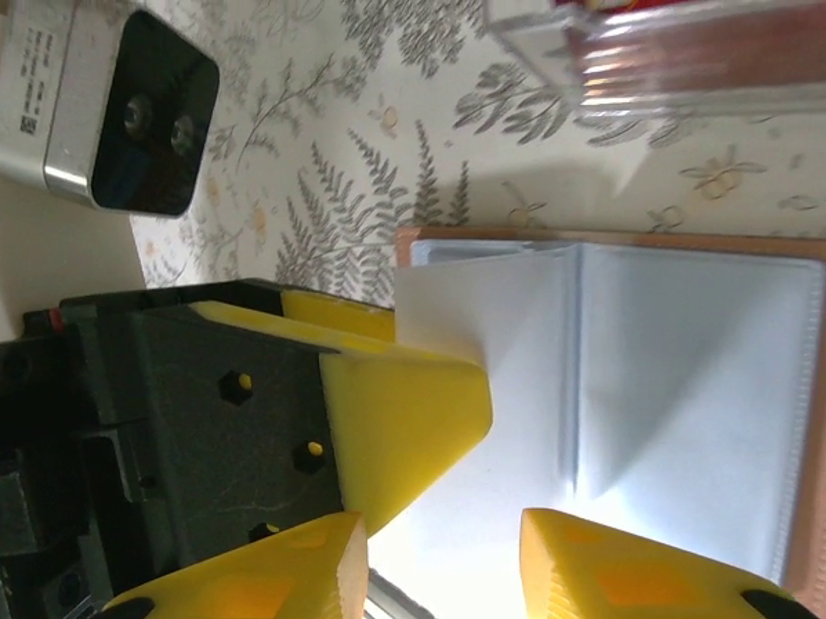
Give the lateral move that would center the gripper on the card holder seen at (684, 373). 66 millimeters to the right
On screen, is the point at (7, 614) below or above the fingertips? Below
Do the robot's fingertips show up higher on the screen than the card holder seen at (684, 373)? No
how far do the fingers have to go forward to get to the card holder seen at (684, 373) About 57 millimeters
